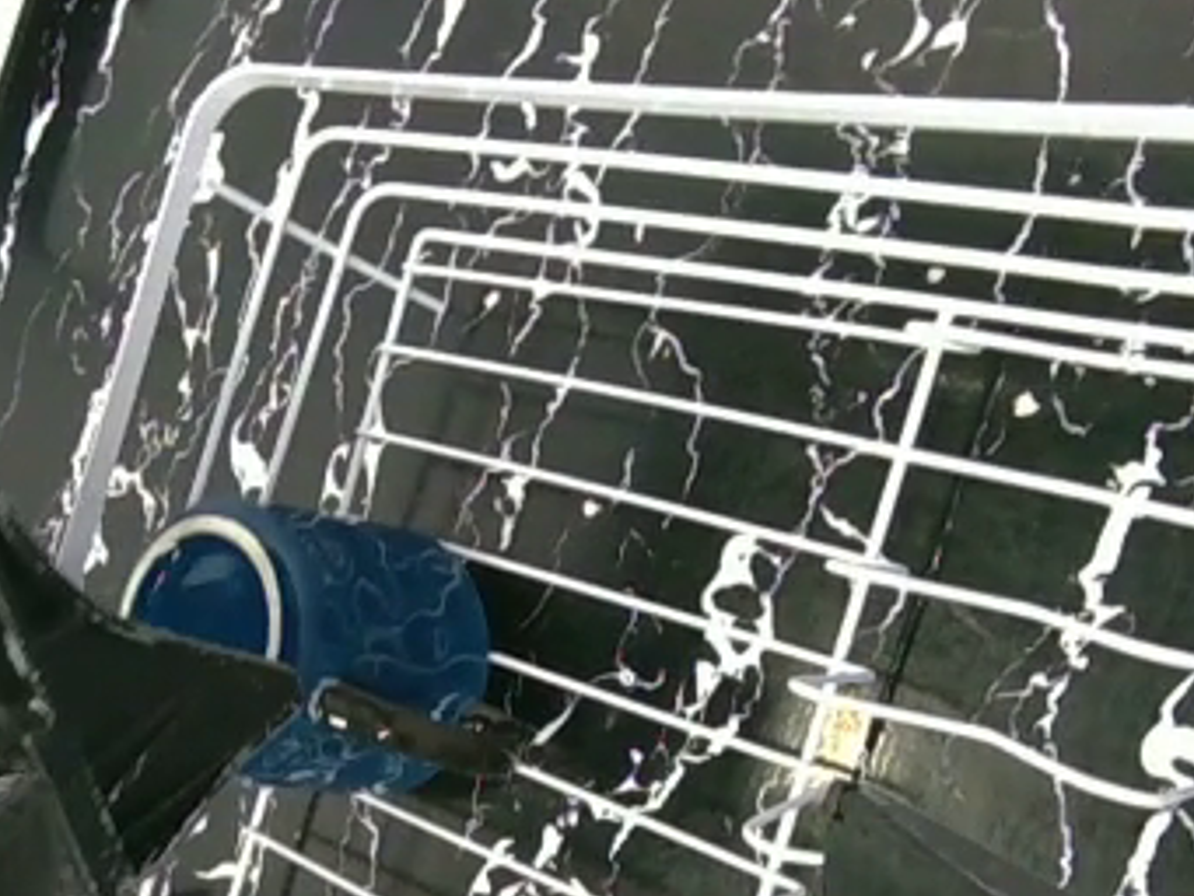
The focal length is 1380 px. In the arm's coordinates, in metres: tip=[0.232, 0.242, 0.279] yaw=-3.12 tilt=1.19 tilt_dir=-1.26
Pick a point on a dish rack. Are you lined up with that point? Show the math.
Dish rack: pixel (1048, 467)
Spot straight below the gripper: (1028, 893)
Error right in the picture ≈ 0.017 m
Error up in the picture ≈ 0.113 m
Picture right, in the arm's axes = (cos(yaw), sin(yaw)) = (cos(-3.12), sin(-3.12)) = (-1.000, -0.022)
Picture up, in the arm's axes = (-sin(yaw), cos(yaw)) = (0.022, -1.000)
Move = error right · picture right + error up · picture up = 0.017 · (-1.000, -0.022) + 0.113 · (0.022, -1.000) = (-0.015, -0.113) m
Goal = tip + move = (0.232, 0.242) + (-0.015, -0.113) = (0.217, 0.129) m
Distance to move = √((-0.015)² + (-0.113)²) = 0.114 m
Lined up (within 0.02 m)? 0.114 ≥ 0.02, so no
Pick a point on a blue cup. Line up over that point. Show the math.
Blue cup: pixel (372, 607)
Spot straight below the gripper: (1028, 893)
Error right in the picture ≈ -0.153 m
Error up in the picture ≈ 0.085 m
Picture right, in the arm's axes = (cos(yaw), sin(yaw)) = (cos(-3.12), sin(-3.12)) = (-1.000, -0.022)
Picture up, in the arm's axes = (-sin(yaw), cos(yaw)) = (0.022, -1.000)
Move = error right · picture right + error up · picture up = -0.153 · (-1.000, -0.022) + 0.085 · (0.022, -1.000) = (0.155, -0.082) m
Goal = tip + move = (0.232, 0.242) + (0.155, -0.082) = (0.387, 0.160) m
Distance to move = √(0.155² + (-0.082)²) = 0.175 m
Lined up before moving (within 0.02 m)? 0.175 ≥ 0.02, so no
